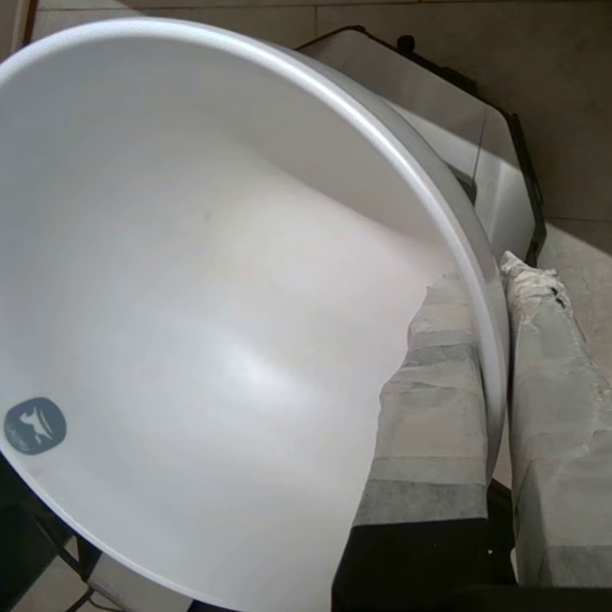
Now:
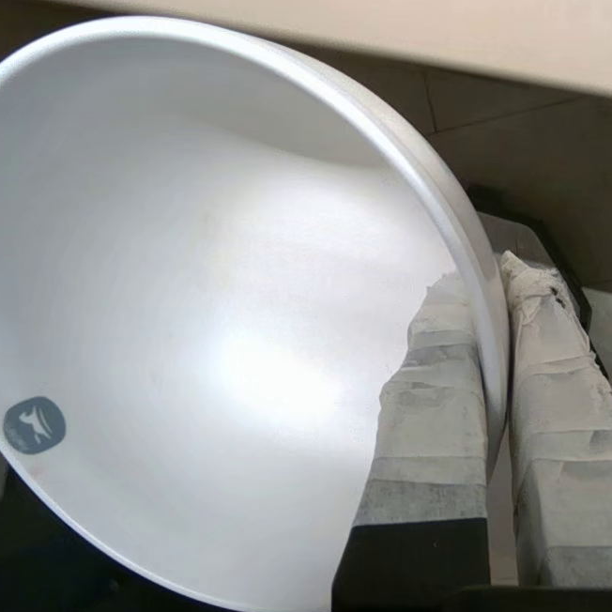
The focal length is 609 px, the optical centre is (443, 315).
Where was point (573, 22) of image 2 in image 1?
out of view
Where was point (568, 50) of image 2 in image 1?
out of view
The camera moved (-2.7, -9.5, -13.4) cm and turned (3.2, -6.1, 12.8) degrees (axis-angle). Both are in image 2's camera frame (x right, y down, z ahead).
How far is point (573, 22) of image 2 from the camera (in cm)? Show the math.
In image 1: out of view, so can't triangulate
Depth by eye ≈ 19.9 cm
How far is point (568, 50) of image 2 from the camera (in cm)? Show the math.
In image 1: out of view, so can't triangulate
Depth by eye ≈ 20.1 cm
